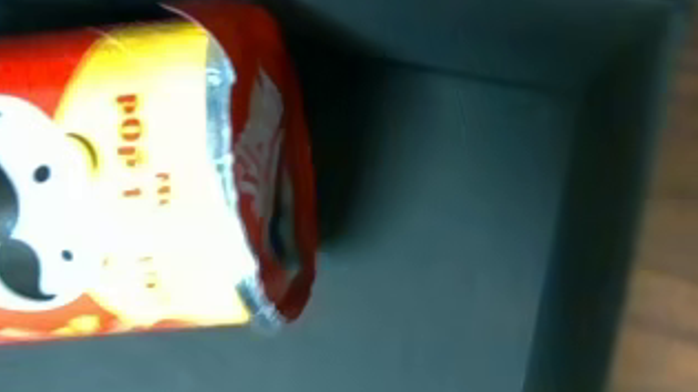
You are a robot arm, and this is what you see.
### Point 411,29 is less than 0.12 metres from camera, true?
No.

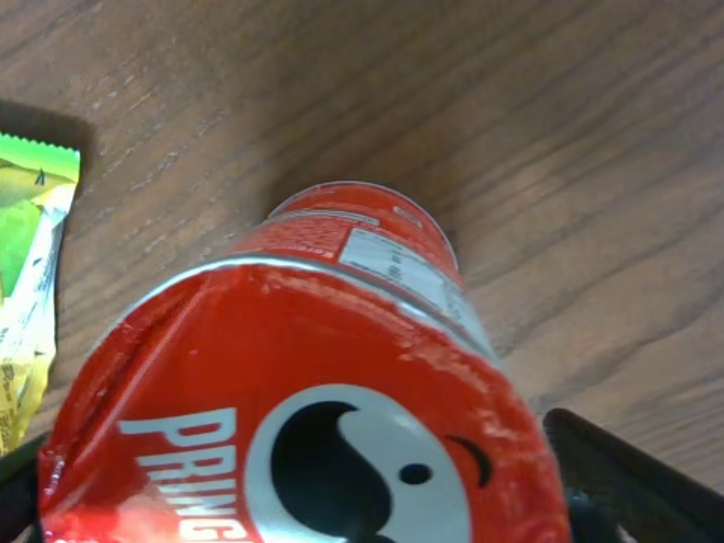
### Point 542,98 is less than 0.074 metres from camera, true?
No.

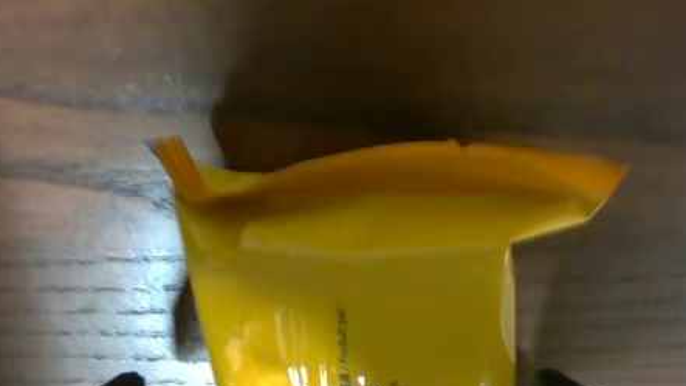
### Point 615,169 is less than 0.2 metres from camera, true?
Yes.

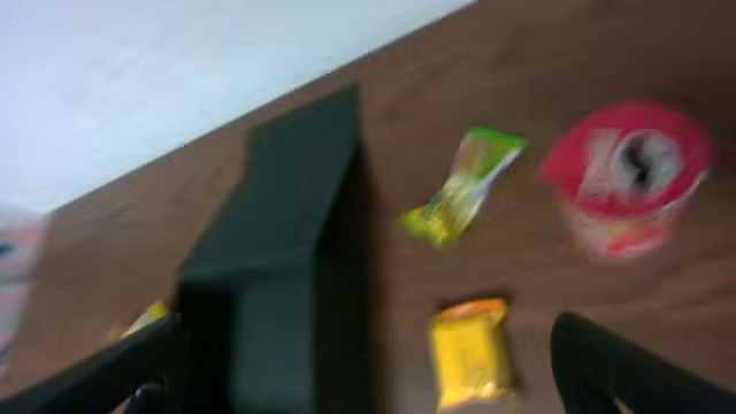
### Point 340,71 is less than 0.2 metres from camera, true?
No.

